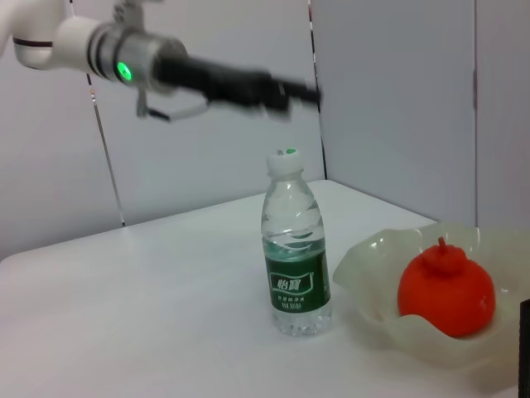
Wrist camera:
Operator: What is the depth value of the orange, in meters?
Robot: Approximately 0.446 meters.
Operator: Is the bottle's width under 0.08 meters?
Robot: Yep
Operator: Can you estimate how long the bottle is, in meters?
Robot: Roughly 0.176 meters at its longest.
